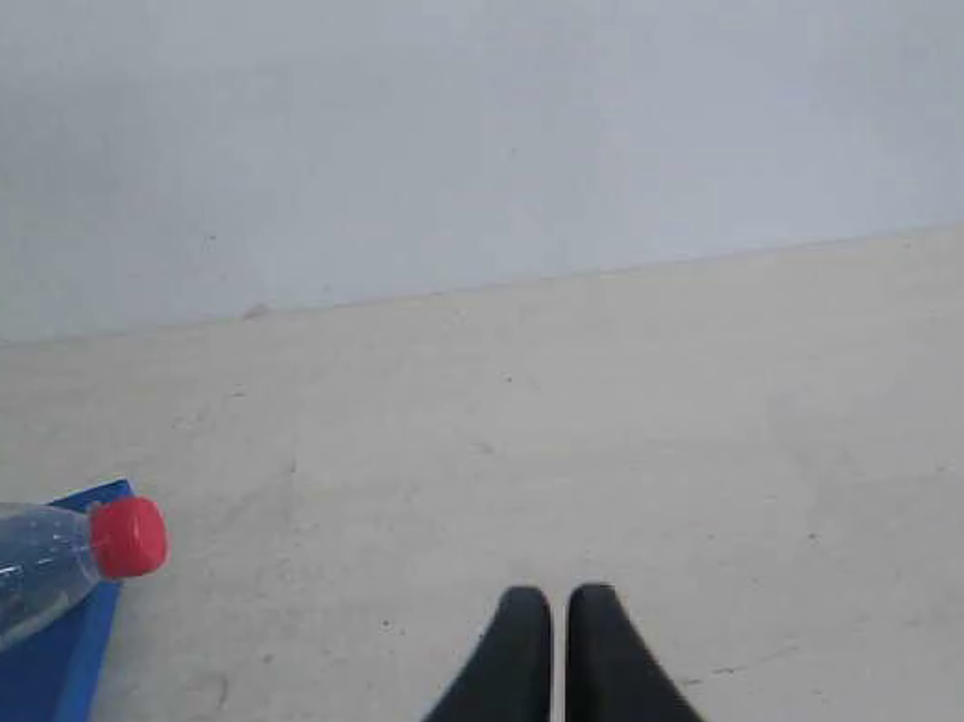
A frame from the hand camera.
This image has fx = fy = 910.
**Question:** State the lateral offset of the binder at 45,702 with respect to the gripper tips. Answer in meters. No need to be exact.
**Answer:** 0.19 left

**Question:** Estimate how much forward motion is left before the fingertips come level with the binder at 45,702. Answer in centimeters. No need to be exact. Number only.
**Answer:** 19

